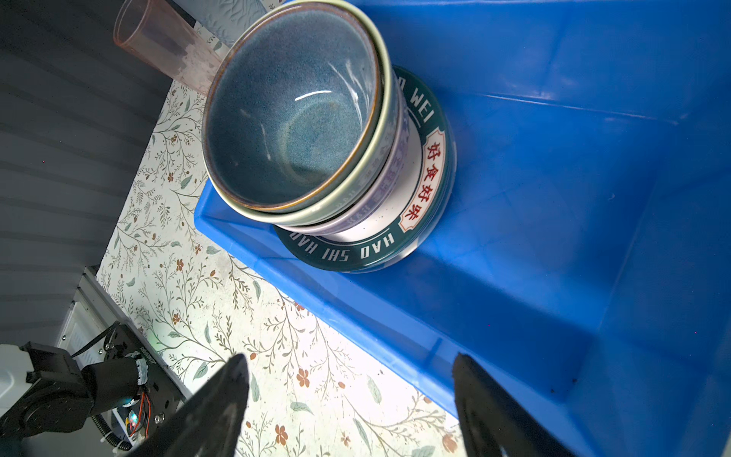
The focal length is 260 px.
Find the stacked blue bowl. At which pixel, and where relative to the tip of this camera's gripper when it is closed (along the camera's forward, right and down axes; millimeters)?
(284, 119), offset (146, -62, -141)

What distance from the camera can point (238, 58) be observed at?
0.661 ft

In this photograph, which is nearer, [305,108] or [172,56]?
[305,108]

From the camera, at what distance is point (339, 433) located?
10.14 inches

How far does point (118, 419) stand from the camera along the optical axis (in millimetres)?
409

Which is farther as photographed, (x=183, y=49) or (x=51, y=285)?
(x=51, y=285)

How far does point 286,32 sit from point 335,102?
0.059 m

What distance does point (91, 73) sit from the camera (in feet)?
1.568

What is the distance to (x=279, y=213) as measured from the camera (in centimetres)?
17.0

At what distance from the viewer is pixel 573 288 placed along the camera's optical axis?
0.196 meters

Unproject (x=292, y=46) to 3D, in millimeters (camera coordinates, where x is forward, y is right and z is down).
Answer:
(202, -47, -130)

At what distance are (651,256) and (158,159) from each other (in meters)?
0.680

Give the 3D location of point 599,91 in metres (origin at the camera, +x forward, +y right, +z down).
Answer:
(0.193, 0.187, -0.092)

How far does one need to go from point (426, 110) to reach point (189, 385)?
1.455ft

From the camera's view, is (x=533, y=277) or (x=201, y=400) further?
(x=533, y=277)

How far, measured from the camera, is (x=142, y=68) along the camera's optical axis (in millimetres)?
538

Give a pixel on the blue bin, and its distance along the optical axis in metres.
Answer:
(554, 178), 0.214 metres

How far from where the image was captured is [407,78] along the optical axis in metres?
0.240

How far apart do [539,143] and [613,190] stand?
0.204 ft
